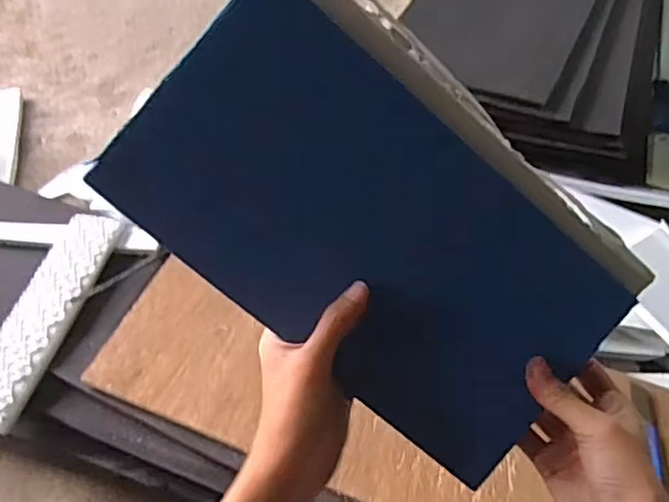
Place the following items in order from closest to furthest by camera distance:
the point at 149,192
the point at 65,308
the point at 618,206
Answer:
the point at 149,192 → the point at 65,308 → the point at 618,206

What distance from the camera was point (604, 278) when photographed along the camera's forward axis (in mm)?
352

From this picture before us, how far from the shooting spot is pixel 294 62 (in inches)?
12.95

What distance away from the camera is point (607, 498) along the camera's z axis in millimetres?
308

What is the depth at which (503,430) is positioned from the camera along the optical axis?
359 millimetres

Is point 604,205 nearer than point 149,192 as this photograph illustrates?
No

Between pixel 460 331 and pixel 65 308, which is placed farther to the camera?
pixel 65 308

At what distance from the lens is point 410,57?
33.4cm

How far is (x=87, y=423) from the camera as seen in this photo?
65.3cm

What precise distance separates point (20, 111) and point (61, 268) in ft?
1.64

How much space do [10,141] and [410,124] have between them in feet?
3.14

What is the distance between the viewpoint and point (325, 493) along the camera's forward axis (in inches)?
22.72

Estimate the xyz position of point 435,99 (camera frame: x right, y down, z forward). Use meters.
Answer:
(0.057, -0.084, 0.335)

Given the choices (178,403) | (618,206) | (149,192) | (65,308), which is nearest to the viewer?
(149,192)

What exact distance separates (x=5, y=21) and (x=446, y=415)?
1.35 metres

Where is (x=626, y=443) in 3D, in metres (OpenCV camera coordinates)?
(0.156, 0.103, 0.315)

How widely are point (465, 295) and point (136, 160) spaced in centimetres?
19.8

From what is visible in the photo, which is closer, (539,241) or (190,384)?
(539,241)

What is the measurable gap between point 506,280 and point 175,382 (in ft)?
1.39

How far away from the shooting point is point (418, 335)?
352mm

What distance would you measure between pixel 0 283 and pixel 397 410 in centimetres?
66.5

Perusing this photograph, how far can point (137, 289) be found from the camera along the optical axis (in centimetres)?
73.3

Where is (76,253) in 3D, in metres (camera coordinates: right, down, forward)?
(-0.321, 0.003, 0.776)
